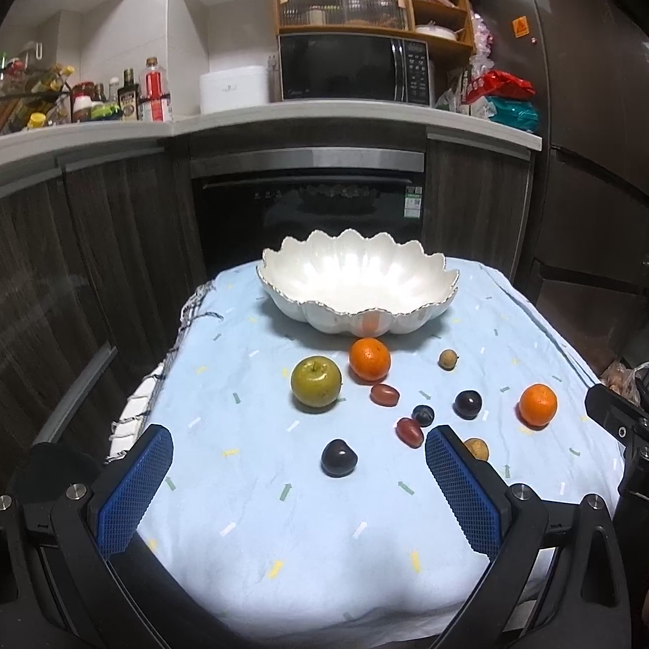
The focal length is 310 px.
In this image, the depth of the green fruit near (315, 377) is roughly 11 inches.
In the real scene, the white scalloped bowl near (356, 285) and the green fruit near (315, 377) are separated by 10 inches, point to point.
To grasp the green fruit near (315, 377), the gripper must open about 2 inches.
Looking at the pale blue cloth near (378, 564) and the white scalloped bowl near (356, 285), the camera sits closer to the pale blue cloth.
